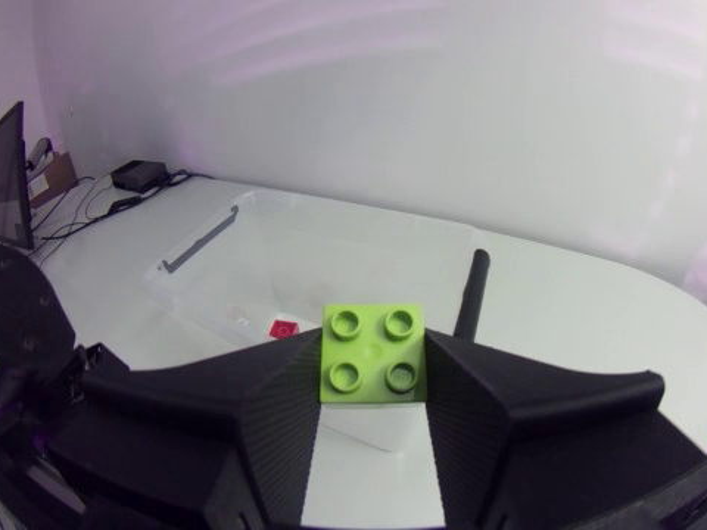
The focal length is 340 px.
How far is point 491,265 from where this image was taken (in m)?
0.53

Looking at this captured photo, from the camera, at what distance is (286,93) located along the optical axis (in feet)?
2.13

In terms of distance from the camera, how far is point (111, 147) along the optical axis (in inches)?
44.88

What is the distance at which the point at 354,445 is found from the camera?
317mm

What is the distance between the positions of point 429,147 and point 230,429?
0.62 meters

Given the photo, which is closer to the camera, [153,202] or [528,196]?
[528,196]

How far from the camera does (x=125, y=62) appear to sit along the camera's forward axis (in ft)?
2.65

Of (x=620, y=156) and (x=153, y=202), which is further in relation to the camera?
(x=153, y=202)

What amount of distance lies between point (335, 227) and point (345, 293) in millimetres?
90

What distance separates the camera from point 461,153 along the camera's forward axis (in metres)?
0.57

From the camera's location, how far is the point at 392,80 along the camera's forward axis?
1.773ft

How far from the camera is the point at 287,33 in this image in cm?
55.9

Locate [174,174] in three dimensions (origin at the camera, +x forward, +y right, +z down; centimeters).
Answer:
(91.2, -56.2, -27.2)

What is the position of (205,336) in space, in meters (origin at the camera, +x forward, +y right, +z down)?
(0.444, -0.214, 0.104)

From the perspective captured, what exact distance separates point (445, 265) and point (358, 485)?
0.24 metres

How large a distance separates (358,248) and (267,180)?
0.55 m

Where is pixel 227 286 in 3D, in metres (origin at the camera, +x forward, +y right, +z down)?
(0.391, -0.155, 0.027)

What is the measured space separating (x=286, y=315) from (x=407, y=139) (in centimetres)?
38.9

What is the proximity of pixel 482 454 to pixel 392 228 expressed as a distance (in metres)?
0.29

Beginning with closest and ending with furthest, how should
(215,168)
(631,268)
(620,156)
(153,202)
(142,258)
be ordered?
(620,156)
(631,268)
(142,258)
(153,202)
(215,168)

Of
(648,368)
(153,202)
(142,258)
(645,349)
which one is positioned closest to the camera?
(648,368)

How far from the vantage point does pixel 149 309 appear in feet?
1.59

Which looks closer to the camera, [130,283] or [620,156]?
[620,156]
